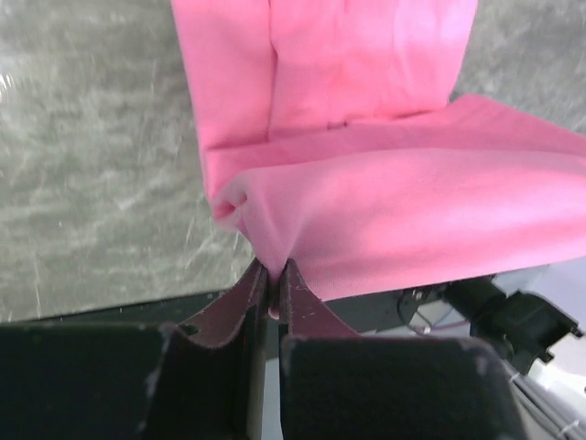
Query: Which one is more in the foreground, the spot at pixel (200, 302) or the spot at pixel (554, 108)? Tell me briefly.
Result: The spot at pixel (200, 302).
Query: How far away from the viewer does the spot at pixel (397, 192) sit? Tell me briefly.
Result: Approximately 164 millimetres.
Query: Of the spot at pixel (98, 93) and the spot at pixel (261, 348), is the latter farther from the camera? Answer yes or no.
Result: no
Query: how about the spot at pixel (435, 80), is it farther than 120 millimetres from the camera
Answer yes or no.
Result: yes
Query: Could you estimate how far the spot at pixel (136, 227) is from the camera? Tell me briefly.
Result: Approximately 259 millimetres.
